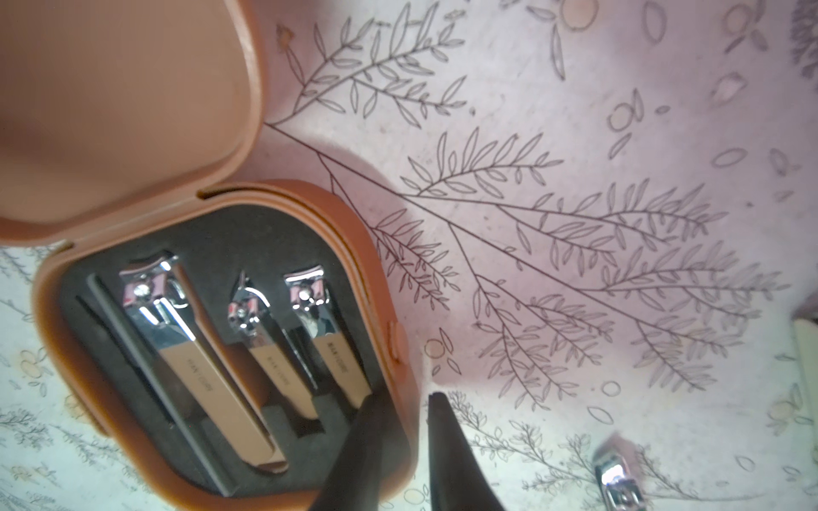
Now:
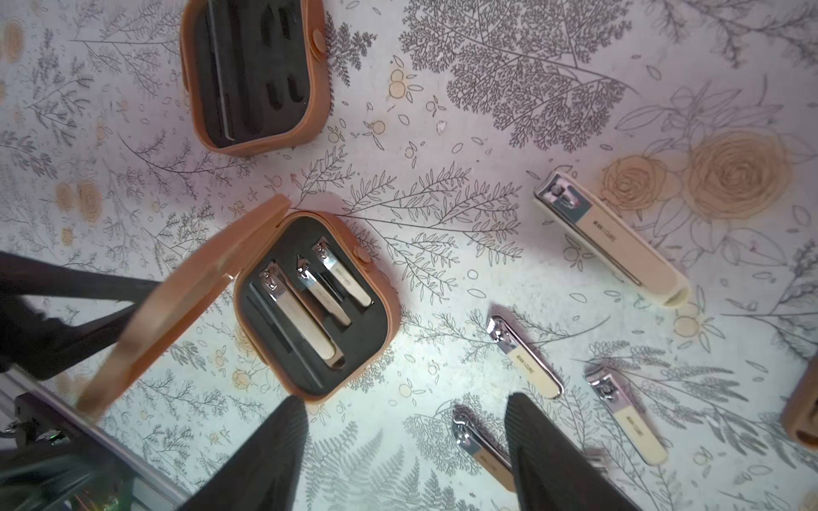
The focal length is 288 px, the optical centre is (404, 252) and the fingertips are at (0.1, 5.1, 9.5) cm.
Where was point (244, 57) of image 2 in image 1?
out of view
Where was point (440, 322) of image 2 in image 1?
[517, 434]
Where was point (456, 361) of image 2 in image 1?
[515, 484]
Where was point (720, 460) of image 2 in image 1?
out of view
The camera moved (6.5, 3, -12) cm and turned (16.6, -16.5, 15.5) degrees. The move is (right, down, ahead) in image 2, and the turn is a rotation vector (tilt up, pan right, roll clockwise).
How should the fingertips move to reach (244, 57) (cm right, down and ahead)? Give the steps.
Same point in image 1: out of view, so can't triangulate
Depth ≈ 20.6 cm
Right of the camera ≈ -11.5 cm
Down from the camera ≈ -13.0 cm
Offset = (right, down, depth) - fingertips = (-11.5, -13.0, 20.6) - (0.1, 5.1, 9.5) = (-11.6, -18.1, 11.1) cm
Would the fingertips close on that exact spot? no
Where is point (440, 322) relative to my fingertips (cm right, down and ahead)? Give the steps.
Same point in image 1: (517, 434)
Lens distortion: small
Without the rotation = (517, 434) rotated by (-16.6, 16.5, -15.5) degrees = (780, 577)
Disparity in x = 780 - 440 = 340 px
Pixels from centre = 780 - 404 = 376 px
Depth = (focal length · move right - pixels from centre · move ahead) / disparity = (288 · 6.5 - 376 · (-12)) / 340 = (1872 - (-4512)) / 340 = 6384 / 340 = 18.8 cm
Right of the camera ≈ 2.4 cm
Down from the camera ≈ 4.3 cm
Offset = (right, down, depth) - fingertips = (2.4, 4.3, 18.8) - (0.1, 5.1, 9.5) = (2.3, -0.8, 9.3) cm
Would the fingertips close on that exact spot? no
